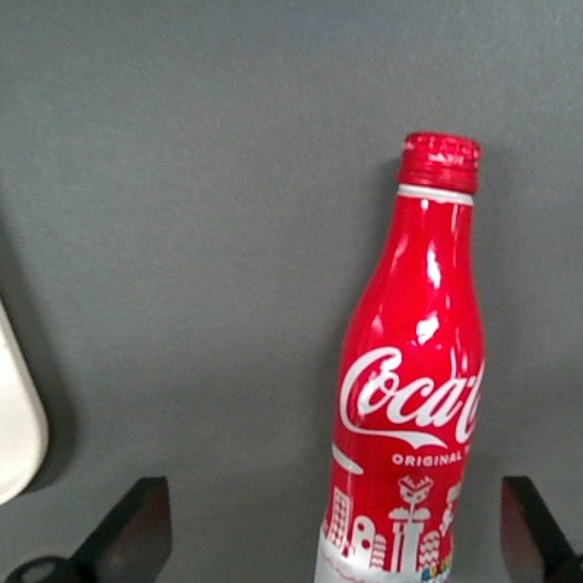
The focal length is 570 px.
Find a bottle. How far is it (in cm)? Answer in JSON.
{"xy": [411, 370], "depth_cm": 18.5}
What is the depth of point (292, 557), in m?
0.249
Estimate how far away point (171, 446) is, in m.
0.241
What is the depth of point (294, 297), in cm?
23.1
